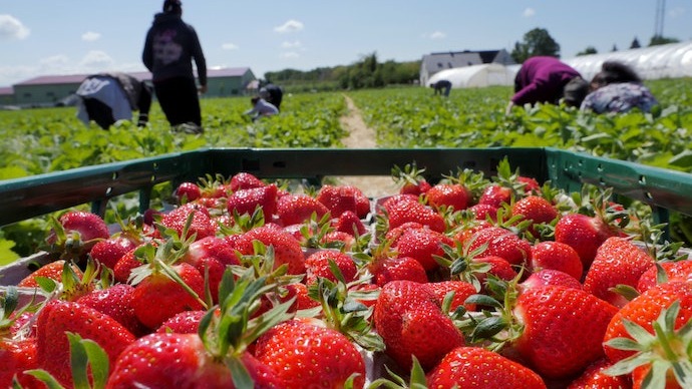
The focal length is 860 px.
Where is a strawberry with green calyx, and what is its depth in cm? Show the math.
Pixel: (543, 327)
Edges: (470, 317), (603, 335)
Size in the image = √((603 - 470)² + (335 - 317)²) = 134 px
Actual size ≈ 4.5 cm
Distance from the camera = focal length · actual size / size in the image = 860 · 4.5 / 134 = 28.9 cm
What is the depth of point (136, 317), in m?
0.29
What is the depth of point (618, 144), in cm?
32.1
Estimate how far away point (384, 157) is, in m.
0.31
